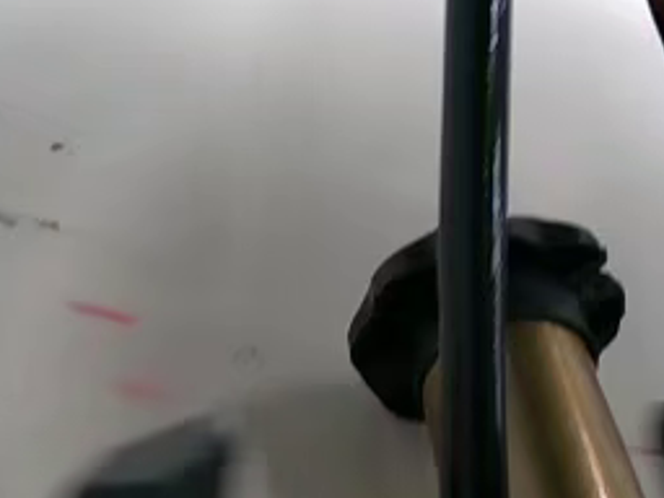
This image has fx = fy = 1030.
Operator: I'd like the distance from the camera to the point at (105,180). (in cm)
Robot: 19.3 cm from the camera.
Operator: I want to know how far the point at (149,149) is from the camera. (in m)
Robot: The depth is 0.203 m.
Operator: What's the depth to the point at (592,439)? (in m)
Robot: Roughly 0.113 m from the viewpoint.
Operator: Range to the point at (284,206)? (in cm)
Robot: Around 19.6 cm.
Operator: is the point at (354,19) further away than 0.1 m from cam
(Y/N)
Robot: Y.
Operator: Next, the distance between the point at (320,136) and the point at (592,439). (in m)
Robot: It comes to 0.121 m.
